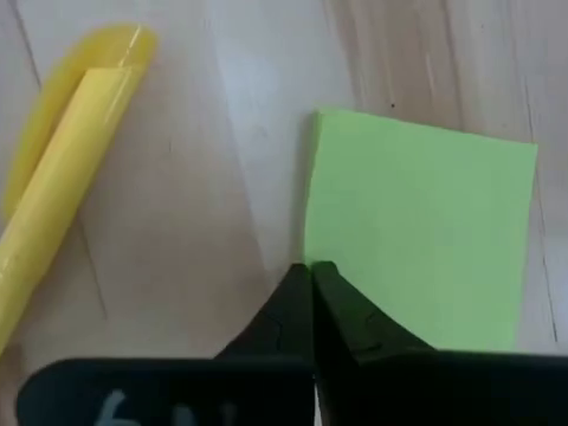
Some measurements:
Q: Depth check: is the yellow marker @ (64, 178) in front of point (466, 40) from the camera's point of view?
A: yes
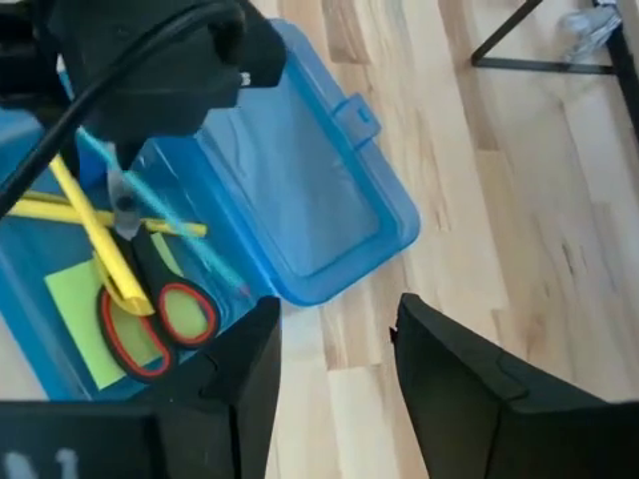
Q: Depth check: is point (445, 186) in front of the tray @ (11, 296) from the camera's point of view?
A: no
